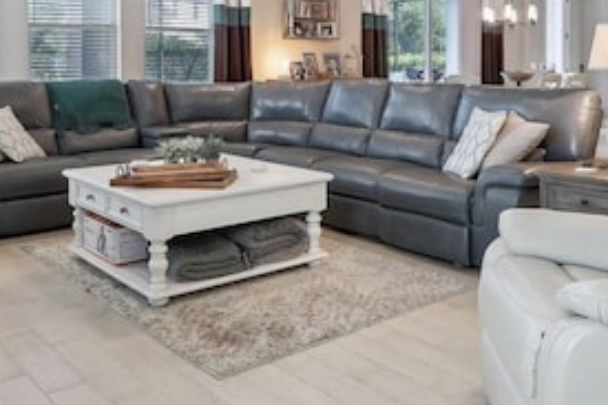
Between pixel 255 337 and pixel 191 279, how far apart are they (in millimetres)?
630

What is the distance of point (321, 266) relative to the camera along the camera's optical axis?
395 centimetres

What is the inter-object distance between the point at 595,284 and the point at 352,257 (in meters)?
2.53

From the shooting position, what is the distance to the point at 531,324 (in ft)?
5.97

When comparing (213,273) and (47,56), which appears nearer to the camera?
(213,273)

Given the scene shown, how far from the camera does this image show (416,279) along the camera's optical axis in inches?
148

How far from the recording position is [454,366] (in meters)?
2.74

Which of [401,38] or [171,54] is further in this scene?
[401,38]

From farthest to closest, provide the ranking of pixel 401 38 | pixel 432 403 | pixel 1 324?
1. pixel 401 38
2. pixel 1 324
3. pixel 432 403

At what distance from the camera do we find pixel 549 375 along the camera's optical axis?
1.69m

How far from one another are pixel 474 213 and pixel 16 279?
2.47 m

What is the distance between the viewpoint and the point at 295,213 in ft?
12.7

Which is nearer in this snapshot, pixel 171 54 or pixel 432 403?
pixel 432 403

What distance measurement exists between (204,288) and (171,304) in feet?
0.72

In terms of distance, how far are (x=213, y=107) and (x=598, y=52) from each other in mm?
3525

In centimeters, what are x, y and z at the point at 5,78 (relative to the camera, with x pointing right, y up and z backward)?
(-252, 106, -583)

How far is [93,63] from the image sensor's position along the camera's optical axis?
6.32m

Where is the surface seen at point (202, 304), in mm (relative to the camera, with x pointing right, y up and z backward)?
(-477, -460, -3384)

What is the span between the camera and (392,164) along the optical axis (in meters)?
4.68

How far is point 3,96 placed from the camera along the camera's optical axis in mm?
5064

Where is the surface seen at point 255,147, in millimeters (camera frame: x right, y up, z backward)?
(-391, 460, -5621)

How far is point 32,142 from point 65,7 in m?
1.81

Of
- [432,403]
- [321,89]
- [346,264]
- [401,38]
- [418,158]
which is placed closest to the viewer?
[432,403]
